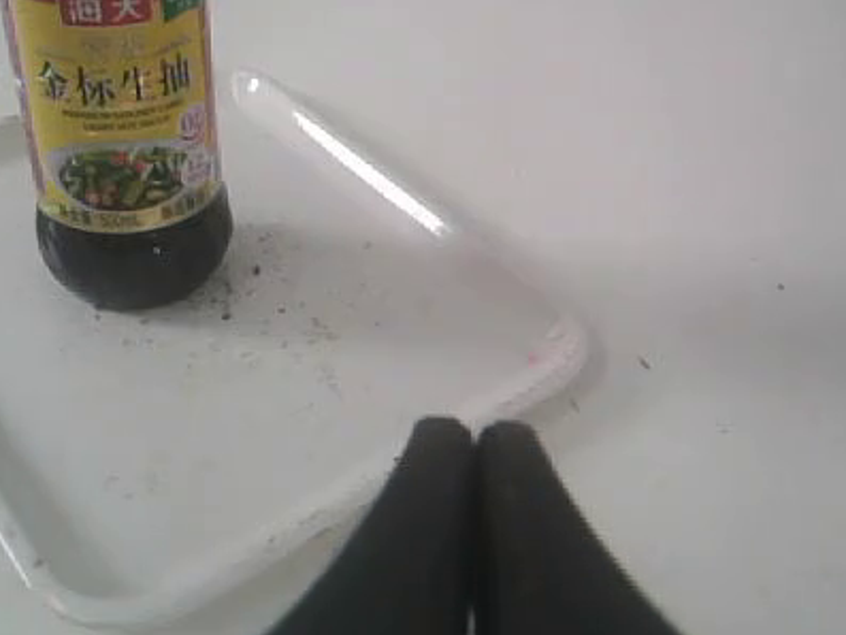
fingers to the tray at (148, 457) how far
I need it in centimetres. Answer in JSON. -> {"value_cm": 23.2}
